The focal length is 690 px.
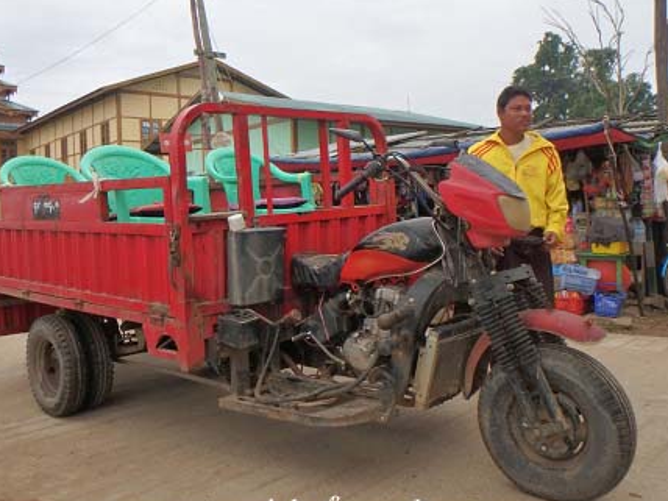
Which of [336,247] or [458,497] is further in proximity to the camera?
[336,247]

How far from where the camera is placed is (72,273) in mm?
4315

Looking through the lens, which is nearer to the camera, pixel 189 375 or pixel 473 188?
pixel 473 188

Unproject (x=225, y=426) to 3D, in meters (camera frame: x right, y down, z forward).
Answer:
(-0.68, 1.10, 4.30)

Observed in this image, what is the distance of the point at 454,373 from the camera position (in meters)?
3.24

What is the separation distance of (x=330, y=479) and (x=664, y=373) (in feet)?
10.5

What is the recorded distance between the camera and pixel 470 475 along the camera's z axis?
339 cm

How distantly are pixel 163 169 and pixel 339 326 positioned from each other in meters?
2.31

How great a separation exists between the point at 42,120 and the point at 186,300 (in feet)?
96.4

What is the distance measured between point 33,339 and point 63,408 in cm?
61

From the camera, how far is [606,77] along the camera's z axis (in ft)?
54.2

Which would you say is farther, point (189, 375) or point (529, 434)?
point (189, 375)

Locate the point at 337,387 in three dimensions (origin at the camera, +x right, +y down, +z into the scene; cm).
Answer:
(2, 68, 342)

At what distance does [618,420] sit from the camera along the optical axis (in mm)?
2776

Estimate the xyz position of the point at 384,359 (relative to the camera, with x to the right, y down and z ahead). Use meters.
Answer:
(0.24, 0.53, 3.34)

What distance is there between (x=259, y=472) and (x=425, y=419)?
46.9 inches

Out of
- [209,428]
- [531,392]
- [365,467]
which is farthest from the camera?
[209,428]

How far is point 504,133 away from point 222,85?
2370 centimetres

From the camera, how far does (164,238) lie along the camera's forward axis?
3.54 meters

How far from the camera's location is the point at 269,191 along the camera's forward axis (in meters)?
3.91

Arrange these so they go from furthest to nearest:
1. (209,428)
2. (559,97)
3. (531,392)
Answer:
(559,97) → (209,428) → (531,392)

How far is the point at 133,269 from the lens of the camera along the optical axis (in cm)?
382

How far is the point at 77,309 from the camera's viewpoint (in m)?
4.27
